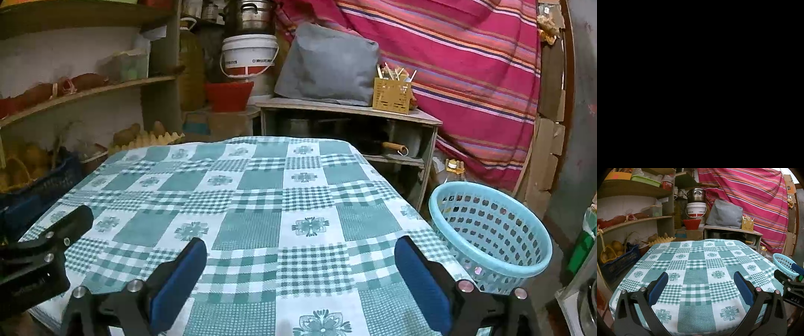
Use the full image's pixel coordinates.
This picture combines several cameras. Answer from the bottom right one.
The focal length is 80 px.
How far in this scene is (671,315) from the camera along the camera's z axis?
126 mm

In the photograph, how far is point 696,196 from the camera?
917 millimetres

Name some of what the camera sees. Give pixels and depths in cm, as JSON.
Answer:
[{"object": "checked tablecloth", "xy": [699, 266], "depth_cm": 31.7}]

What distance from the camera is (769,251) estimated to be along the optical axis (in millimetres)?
1177

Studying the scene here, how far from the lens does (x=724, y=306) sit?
0.497ft

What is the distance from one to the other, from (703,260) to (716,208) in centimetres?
81.8

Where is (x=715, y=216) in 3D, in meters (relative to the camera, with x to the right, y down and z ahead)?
(0.204, -0.456, 1.008)

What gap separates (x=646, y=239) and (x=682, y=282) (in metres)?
0.798

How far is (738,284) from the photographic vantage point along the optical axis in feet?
0.293

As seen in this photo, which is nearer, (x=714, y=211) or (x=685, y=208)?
(x=714, y=211)

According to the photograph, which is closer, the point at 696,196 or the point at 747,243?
the point at 747,243

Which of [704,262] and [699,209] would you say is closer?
[704,262]

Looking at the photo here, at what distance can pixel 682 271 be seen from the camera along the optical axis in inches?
11.29

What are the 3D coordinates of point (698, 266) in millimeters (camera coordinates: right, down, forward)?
(-9, 66, 313)

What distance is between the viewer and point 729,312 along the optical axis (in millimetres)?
134

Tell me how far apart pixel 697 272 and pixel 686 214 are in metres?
1.066

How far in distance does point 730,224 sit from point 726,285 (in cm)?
87.8

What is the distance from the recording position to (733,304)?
0.498 feet
